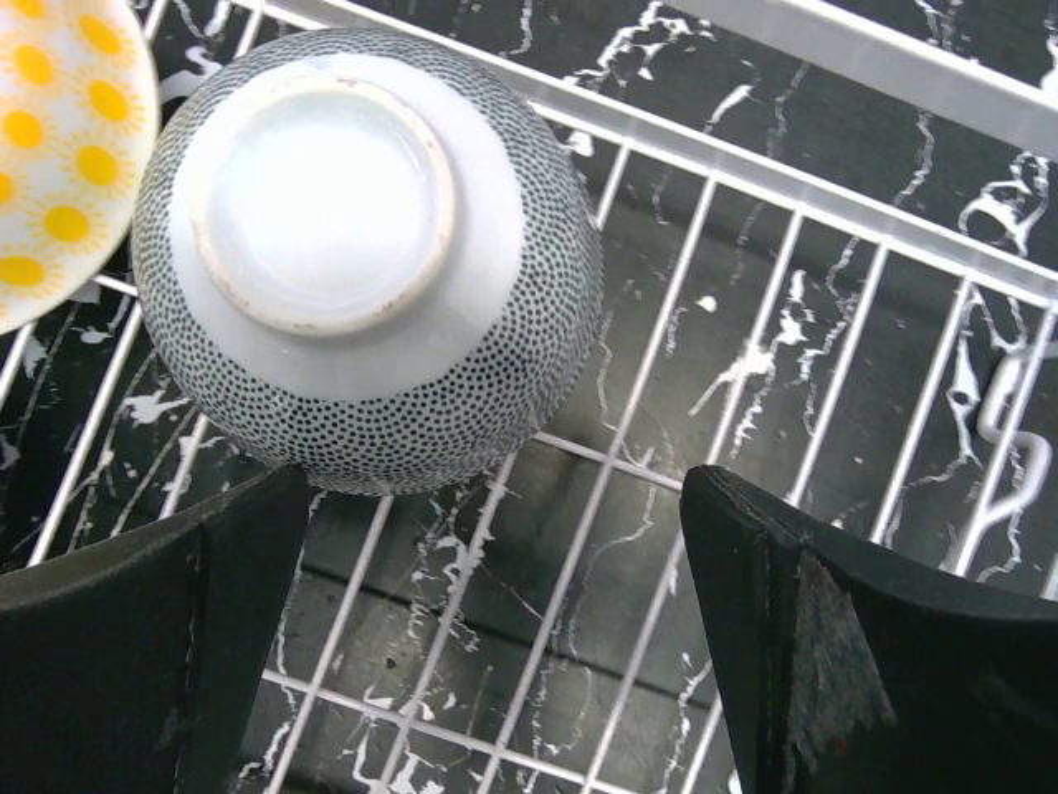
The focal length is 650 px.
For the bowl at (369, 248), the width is 100 mm.
